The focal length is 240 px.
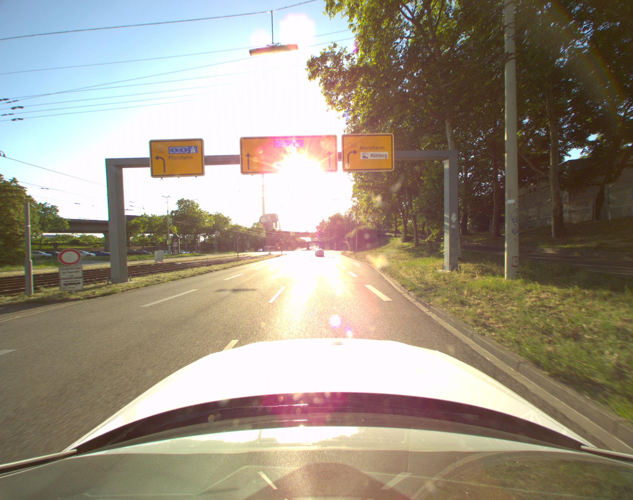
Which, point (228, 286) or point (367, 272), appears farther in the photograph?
point (367, 272)

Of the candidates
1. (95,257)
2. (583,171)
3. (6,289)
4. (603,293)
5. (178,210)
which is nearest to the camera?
(603,293)

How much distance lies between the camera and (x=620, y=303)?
3.85 m

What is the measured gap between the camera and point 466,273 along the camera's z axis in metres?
9.44

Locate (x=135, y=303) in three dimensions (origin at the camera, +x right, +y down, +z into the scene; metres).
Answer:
(-5.68, 1.67, 7.26)

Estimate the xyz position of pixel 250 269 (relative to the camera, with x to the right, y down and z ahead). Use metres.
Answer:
(-5.49, 1.66, 18.60)

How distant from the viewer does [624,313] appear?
148 inches

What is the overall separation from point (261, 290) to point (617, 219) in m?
22.3

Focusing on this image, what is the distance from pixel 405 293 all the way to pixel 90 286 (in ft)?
42.9

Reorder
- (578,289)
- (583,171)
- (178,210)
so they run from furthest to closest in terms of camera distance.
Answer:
(178,210) → (583,171) → (578,289)

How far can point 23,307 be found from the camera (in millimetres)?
7379

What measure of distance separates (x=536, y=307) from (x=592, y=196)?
21.8 meters

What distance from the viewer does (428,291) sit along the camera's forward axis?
287 inches

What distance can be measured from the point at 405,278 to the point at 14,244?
52.5 metres

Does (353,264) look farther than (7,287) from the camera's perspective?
Yes

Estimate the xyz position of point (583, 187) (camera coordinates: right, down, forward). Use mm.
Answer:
(21972, -5065, 19849)

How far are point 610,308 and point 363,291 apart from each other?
5.51m

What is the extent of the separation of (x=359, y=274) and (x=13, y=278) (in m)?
22.6

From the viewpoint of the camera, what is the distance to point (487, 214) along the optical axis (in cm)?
4235

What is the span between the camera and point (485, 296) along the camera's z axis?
594 cm

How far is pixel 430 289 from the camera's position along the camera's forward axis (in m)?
7.18

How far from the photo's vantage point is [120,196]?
1141 centimetres
